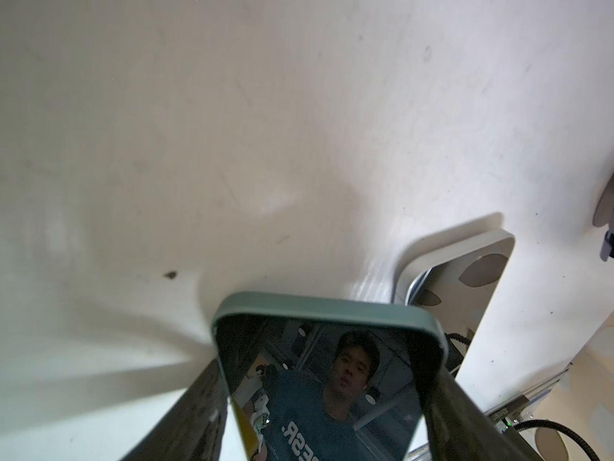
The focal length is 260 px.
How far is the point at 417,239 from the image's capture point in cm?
11.1

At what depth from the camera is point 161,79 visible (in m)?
0.055

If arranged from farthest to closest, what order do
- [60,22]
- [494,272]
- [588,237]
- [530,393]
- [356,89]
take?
1. [530,393]
2. [588,237]
3. [494,272]
4. [356,89]
5. [60,22]

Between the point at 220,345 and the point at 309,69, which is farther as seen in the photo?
the point at 220,345

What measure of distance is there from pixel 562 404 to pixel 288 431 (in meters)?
0.753

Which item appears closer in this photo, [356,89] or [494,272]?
[356,89]

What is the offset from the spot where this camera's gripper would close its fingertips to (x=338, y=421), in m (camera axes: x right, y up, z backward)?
(0.006, -0.022, -0.009)

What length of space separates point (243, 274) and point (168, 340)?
31mm

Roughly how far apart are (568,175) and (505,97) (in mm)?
93

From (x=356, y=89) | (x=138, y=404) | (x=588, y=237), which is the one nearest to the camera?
(x=356, y=89)

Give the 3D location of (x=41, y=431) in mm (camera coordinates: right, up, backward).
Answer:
(-79, -56, -84)

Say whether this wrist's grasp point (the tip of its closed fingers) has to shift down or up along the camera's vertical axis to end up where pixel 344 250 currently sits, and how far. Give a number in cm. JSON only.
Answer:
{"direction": "up", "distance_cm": 4.4}

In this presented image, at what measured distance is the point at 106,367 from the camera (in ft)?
0.271

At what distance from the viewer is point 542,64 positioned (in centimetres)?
9.1

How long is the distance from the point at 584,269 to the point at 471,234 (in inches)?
8.63

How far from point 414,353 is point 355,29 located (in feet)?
0.283

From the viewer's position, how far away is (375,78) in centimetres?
7.0

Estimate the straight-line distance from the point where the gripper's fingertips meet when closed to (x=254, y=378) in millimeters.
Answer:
27

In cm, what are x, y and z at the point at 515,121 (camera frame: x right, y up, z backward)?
(8.6, 4.2, -9.9)

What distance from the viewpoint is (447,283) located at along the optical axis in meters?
0.118

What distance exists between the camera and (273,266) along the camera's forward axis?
0.089m

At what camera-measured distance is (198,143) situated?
6.3 centimetres

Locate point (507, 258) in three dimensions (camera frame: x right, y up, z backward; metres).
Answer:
(0.105, -0.014, -0.126)

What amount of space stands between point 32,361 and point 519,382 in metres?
0.488

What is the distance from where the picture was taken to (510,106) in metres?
0.093

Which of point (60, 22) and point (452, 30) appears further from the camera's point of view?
point (452, 30)

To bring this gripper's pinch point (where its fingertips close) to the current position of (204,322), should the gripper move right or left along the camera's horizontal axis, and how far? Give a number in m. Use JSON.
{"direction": "left", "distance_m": 0.041}
